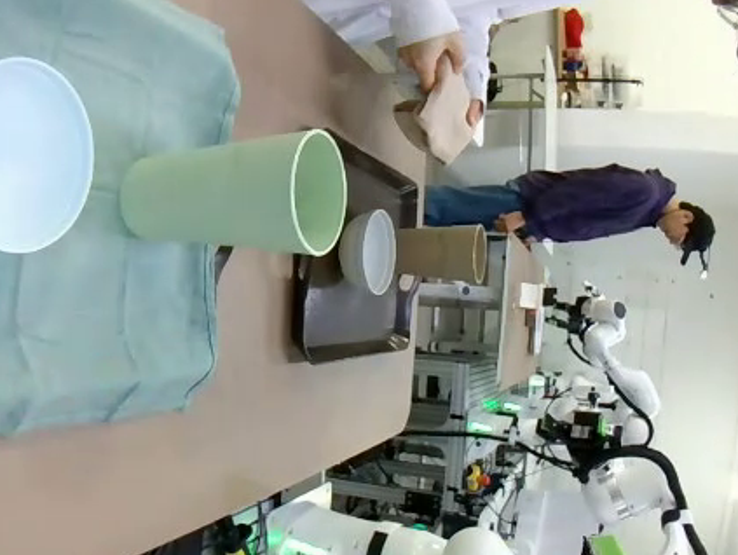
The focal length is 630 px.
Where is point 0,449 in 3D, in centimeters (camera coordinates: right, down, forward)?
(-25.8, 11.5, 37.9)

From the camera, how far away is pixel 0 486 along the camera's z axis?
376 millimetres

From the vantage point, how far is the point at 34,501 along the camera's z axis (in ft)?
1.33

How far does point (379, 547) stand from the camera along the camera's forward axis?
0.92 meters

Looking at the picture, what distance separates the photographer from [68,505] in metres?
0.44

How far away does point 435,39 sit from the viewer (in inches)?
28.66

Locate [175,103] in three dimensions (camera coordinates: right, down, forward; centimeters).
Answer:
(-16.7, -15.3, 52.1)

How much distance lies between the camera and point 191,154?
434 millimetres

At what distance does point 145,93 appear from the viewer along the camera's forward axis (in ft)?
1.58

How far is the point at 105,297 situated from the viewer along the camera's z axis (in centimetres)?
45.2

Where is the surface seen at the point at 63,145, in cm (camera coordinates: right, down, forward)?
(-19.1, -8.6, 36.3)

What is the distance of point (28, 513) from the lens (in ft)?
1.30
